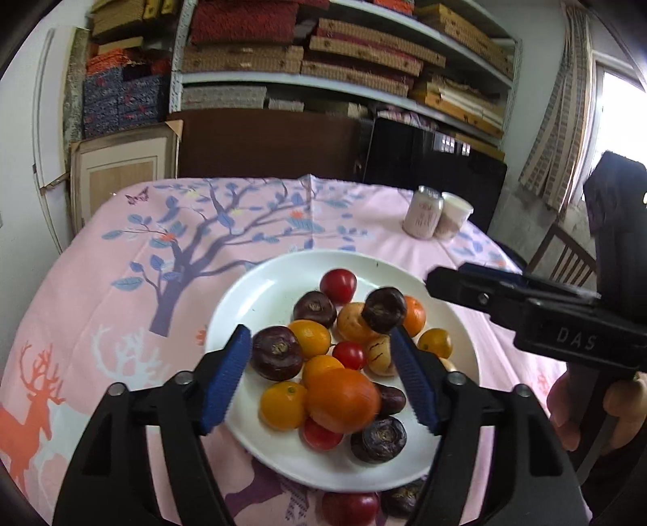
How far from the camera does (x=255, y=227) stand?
39.3cm

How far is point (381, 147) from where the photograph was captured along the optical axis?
40.16 inches

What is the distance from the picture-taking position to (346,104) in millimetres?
1018

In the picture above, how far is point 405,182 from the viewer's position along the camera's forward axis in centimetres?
113.2

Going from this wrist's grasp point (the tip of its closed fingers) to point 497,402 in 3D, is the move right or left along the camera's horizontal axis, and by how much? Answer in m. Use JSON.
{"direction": "right", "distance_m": 0.063}

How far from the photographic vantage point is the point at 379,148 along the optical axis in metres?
1.023

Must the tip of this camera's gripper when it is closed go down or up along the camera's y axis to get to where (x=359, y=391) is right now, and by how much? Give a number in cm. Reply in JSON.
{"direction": "down", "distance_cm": 4.0}

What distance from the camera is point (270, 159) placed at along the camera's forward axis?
103.7 cm

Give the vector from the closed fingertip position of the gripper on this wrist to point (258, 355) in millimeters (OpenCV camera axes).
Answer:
(-42, 26, 29)

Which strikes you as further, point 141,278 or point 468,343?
point 141,278

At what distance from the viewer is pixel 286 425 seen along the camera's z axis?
0.476ft

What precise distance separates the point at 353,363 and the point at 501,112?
1757 mm

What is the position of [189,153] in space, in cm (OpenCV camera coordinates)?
(-58.2, -50.4, 92.3)

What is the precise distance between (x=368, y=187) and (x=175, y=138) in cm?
85.2

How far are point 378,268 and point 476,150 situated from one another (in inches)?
51.52

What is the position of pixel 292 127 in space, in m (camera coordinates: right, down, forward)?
(-0.123, -0.619, 0.980)

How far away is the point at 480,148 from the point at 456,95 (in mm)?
350

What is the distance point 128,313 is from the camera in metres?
0.208

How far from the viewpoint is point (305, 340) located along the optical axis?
0.192 m

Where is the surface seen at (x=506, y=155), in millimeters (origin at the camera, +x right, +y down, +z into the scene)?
(1245, -736, 1185)

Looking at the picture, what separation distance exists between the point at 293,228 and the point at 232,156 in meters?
0.800

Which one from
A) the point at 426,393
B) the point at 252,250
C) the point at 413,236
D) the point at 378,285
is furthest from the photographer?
the point at 413,236

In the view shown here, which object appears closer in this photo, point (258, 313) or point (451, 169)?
point (258, 313)

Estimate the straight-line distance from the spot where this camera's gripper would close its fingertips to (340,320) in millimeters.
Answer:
101

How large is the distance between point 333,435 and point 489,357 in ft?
0.754

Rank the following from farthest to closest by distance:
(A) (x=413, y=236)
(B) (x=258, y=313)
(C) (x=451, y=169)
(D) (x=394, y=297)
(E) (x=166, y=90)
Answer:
(C) (x=451, y=169) → (E) (x=166, y=90) → (A) (x=413, y=236) → (B) (x=258, y=313) → (D) (x=394, y=297)

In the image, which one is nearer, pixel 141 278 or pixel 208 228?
pixel 141 278
